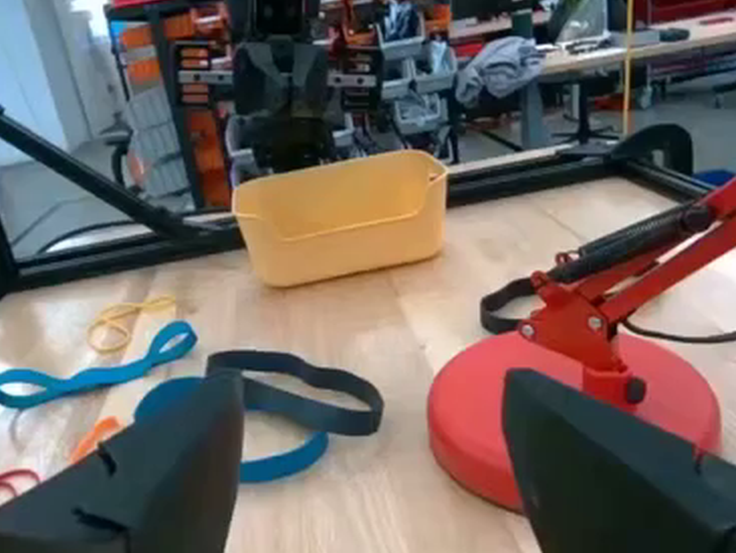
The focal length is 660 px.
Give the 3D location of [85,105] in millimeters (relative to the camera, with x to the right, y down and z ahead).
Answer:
(-2249, -1359, 5023)

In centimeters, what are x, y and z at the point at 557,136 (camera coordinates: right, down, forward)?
(94.7, -70.7, 340.5)

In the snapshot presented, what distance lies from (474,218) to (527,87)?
182.4cm

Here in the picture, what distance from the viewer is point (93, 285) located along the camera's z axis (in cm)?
70.0

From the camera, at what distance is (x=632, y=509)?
7.3cm

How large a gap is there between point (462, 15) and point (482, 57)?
1210mm

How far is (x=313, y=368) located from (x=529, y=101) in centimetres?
222.6

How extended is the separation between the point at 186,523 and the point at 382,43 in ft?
7.20

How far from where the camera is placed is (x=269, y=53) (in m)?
0.56

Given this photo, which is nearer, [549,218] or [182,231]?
[549,218]

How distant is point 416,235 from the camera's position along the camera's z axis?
1.940ft

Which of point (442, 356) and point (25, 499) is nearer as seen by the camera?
point (25, 499)

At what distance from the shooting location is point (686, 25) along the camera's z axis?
2415mm

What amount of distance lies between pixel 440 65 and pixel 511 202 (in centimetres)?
154.9

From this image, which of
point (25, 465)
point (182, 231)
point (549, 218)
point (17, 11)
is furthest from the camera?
point (17, 11)

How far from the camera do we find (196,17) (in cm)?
255.2

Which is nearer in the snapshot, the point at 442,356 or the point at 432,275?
the point at 442,356

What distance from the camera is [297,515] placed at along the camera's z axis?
0.34 m

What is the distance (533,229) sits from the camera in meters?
0.66

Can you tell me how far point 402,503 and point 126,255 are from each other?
510 mm

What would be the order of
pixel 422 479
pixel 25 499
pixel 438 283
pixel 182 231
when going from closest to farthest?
pixel 25 499
pixel 422 479
pixel 438 283
pixel 182 231

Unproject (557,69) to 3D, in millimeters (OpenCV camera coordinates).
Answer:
(618, -680, 2218)

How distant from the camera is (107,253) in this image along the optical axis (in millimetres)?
737
